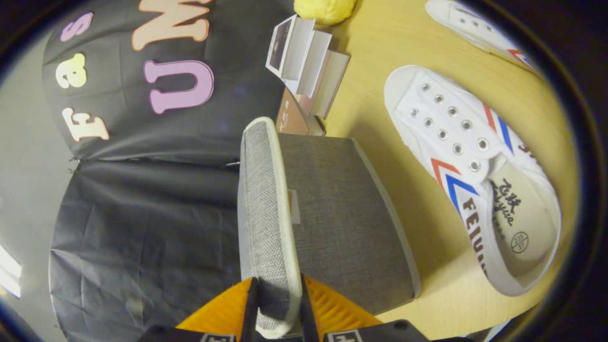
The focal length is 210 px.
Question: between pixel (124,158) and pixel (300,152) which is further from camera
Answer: Pixel (124,158).

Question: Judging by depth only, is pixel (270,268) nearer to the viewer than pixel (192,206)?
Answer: Yes.

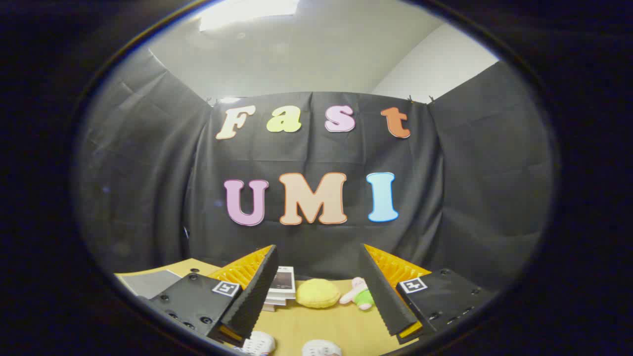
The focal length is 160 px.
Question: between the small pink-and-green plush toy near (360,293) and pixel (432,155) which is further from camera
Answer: Pixel (432,155).

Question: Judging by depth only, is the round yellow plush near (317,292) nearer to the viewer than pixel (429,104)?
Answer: Yes.

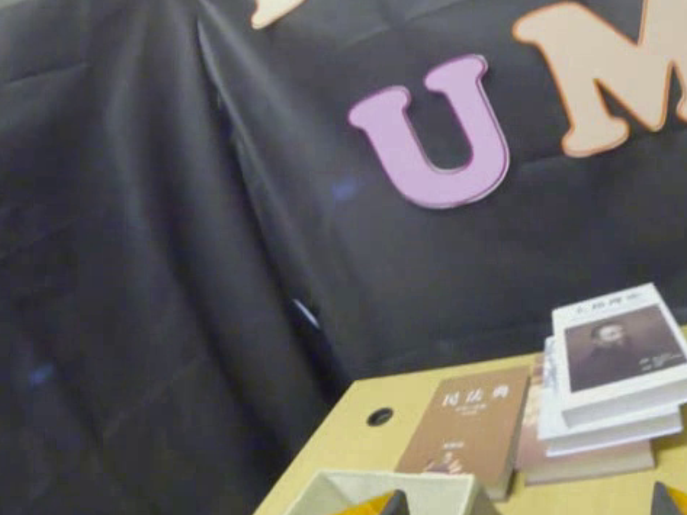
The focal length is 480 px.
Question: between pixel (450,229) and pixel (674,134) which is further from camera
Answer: Pixel (450,229).

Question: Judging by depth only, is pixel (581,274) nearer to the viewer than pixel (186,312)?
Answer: Yes.

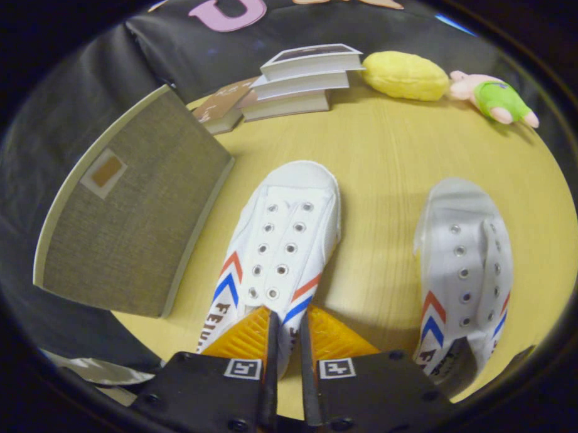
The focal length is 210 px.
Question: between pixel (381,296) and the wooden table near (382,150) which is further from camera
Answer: The wooden table near (382,150).

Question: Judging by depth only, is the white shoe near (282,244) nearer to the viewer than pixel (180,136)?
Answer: Yes.

